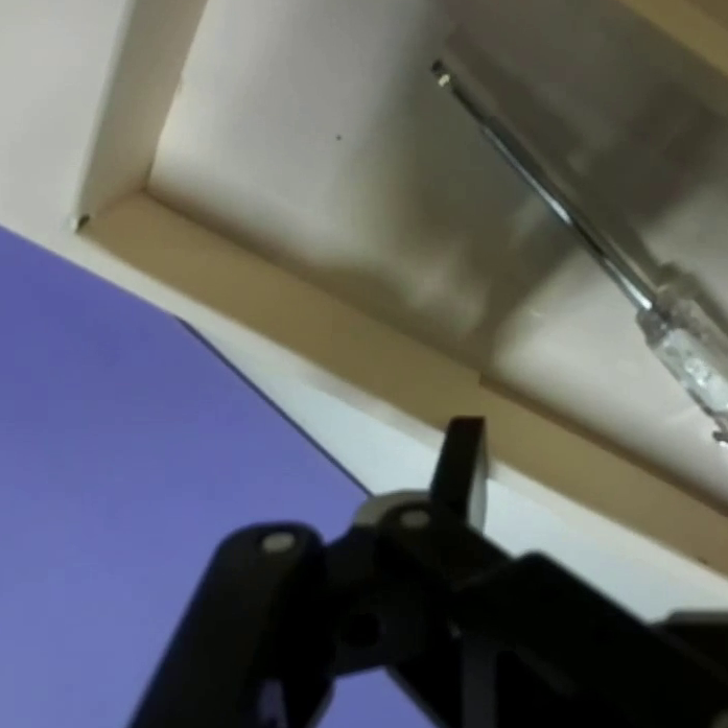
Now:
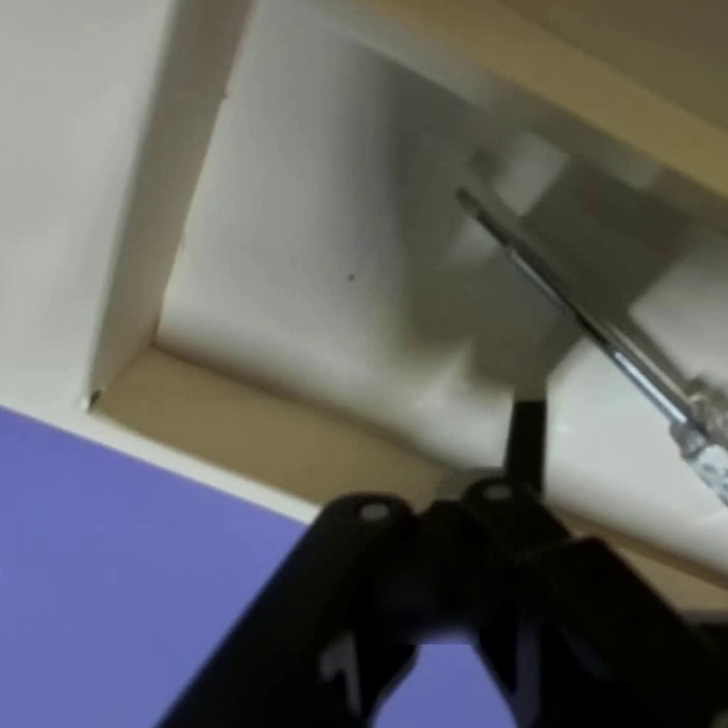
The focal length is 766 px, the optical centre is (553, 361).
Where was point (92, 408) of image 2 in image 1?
[80, 230]
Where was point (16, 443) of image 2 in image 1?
[7, 287]
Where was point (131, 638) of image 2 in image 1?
[103, 500]
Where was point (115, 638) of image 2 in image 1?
[88, 499]
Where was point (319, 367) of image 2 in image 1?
[302, 229]
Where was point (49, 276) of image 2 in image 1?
[47, 88]
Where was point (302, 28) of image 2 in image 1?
out of view
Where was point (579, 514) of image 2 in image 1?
[543, 402]
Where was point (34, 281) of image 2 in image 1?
[33, 92]
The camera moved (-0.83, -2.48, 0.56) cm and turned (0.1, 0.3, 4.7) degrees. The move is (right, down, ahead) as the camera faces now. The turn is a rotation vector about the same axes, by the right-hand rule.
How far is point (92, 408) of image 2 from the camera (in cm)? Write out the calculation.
Match in image 1: (80, 230)
Lens distortion: small
Without the rotation = (80, 230) rotated by (-0.1, -0.3, -4.7) degrees = (65, 270)
Shift in y = 270 − 408 = -138 px
Pixels from centre = 270 − 361 = -91 px
Depth = (focal length × move down − pixels from centre × move ahead) / shift = (766 × (-2.48) − (-91) × 0.56) / (-138) = (-1899.68 − (-50.96)) / (-138) = -1848.72 / (-138) = 13.4 cm
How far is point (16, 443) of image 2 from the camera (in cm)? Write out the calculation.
Match in image 1: (7, 287)
Lens distortion: small
Without the rotation = (7, 287) rotated by (-0.1, -0.3, -4.7) degrees = (-3, 333)
Shift in y = 333 − 443 = -110 px
Pixels from centre = 333 − 361 = -28 px
Depth = (focal length × move down − pixels from centre × move ahead) / shift = (766 × (-2.48) − (-28) × 0.56) / (-110) = (-1899.68 − (-15.68)) / (-110) = -1884 / (-110) = 17.1 cm
